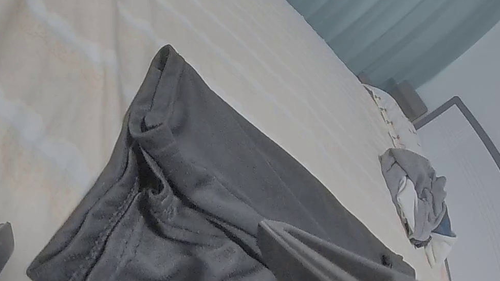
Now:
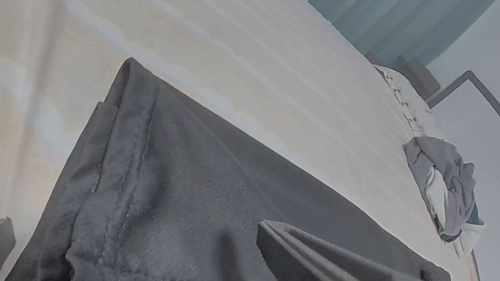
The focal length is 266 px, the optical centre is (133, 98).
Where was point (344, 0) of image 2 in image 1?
[340, 21]
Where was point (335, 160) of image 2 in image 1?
[307, 145]
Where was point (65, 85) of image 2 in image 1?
[121, 60]
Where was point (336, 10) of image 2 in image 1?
[334, 29]
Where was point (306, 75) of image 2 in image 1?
[290, 80]
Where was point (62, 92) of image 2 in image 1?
[120, 63]
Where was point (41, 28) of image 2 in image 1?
[103, 22]
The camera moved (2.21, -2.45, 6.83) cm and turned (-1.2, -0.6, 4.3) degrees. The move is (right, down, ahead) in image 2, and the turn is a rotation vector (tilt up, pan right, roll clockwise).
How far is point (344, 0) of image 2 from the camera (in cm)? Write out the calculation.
Same point in image 1: (340, 21)
Lens distortion: too large to triangulate
Depth by eye ≈ 122.4 cm
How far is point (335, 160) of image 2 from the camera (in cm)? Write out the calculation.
Same point in image 1: (307, 145)
Lens distortion: too large to triangulate
Depth by eye ≈ 21.5 cm
